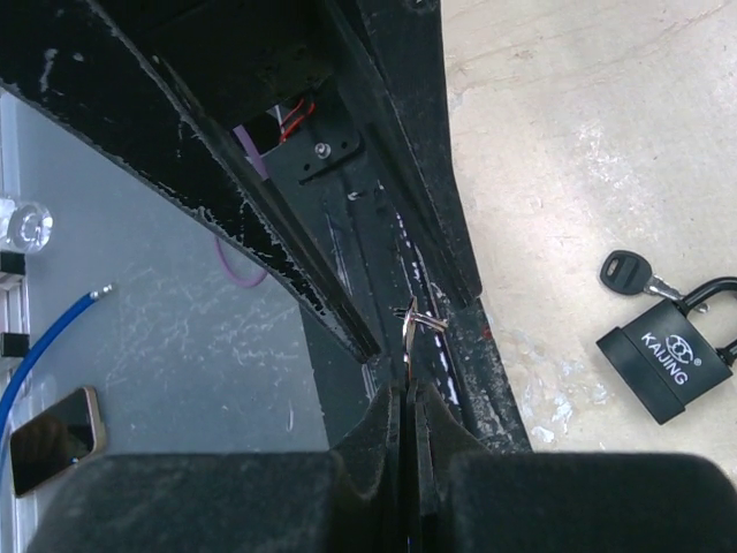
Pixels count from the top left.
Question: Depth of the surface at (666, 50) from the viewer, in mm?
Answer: 305 mm.

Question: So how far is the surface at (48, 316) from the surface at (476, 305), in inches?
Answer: 21.0 in.

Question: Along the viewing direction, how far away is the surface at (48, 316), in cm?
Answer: 62.6 cm.

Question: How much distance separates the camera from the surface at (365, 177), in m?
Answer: 0.412 m.

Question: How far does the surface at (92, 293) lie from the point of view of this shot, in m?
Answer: 0.576 m.

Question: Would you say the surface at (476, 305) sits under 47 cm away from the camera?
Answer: Yes.

